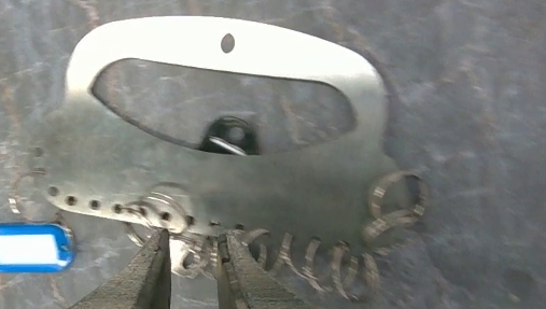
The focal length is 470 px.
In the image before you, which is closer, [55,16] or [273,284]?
[273,284]

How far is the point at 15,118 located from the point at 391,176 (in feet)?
0.506

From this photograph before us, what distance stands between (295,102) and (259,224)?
0.051 meters

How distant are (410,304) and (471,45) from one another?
4.05 inches

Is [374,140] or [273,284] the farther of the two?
[374,140]

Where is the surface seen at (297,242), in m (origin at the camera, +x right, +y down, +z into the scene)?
(0.010, 0.036, 0.193)

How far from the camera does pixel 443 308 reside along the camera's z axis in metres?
0.199

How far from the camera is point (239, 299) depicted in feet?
0.291

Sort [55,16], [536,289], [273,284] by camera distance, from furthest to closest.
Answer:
1. [536,289]
2. [55,16]
3. [273,284]

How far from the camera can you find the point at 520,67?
0.186m

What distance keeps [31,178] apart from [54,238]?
2.8 centimetres

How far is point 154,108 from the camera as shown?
0.183 meters

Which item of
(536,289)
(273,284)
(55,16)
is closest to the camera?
(273,284)

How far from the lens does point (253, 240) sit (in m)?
0.191

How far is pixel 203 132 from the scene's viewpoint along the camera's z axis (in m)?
0.185

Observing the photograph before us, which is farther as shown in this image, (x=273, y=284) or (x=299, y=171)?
(x=299, y=171)

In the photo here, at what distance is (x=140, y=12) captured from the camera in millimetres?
178

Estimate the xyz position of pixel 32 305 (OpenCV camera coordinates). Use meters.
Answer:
(-0.109, 0.069, 0.194)

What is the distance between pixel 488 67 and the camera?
185 millimetres

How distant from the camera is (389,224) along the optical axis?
0.633 ft

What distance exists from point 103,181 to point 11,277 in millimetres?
66

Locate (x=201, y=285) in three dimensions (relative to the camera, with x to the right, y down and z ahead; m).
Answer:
(-0.030, 0.056, 0.195)

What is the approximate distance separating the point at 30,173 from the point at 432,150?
16.3 cm
